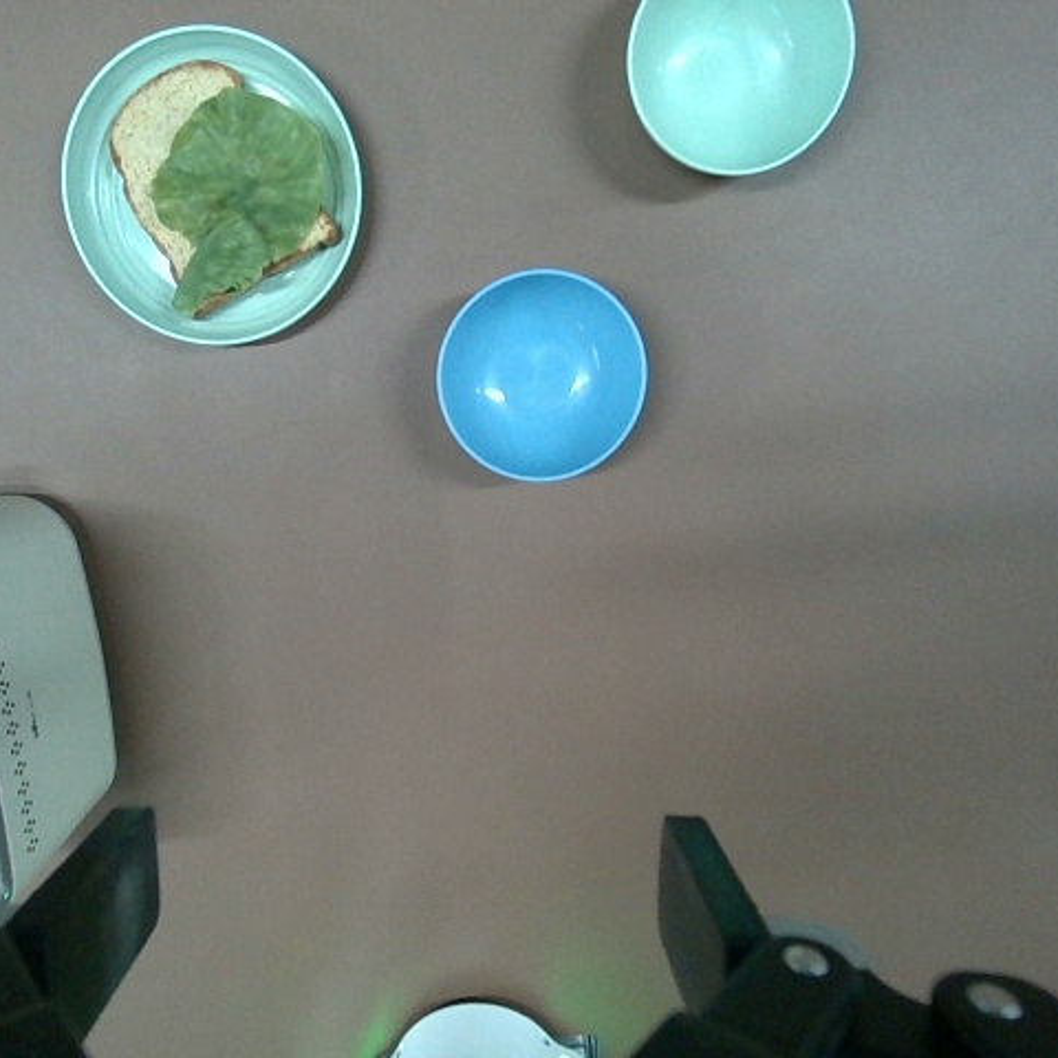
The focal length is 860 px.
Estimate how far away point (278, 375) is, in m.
0.608
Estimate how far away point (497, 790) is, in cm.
67.2
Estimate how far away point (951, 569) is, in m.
0.625
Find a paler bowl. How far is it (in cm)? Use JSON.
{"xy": [743, 78], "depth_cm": 54.8}
